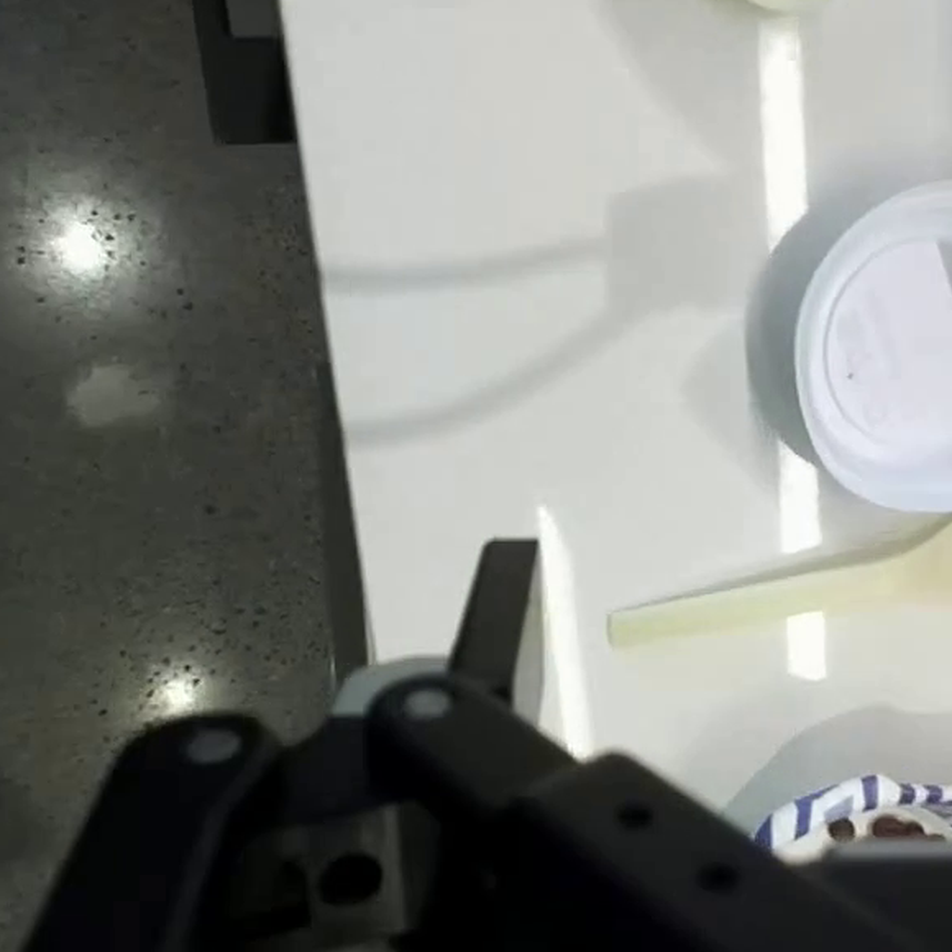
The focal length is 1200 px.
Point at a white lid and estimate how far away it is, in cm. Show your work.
Position in the image: (938, 347)
Opposite edges: (942, 181), (942, 512)
Size in pixels = 512 - 181 = 331 px
Actual size: about 9.6 cm
Distance from the camera = focal length * actual size / size in pixels = 1200 * 9.6 / 331 = 34.8 cm
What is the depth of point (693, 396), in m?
0.339
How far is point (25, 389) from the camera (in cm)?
116.6
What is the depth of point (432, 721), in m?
0.112
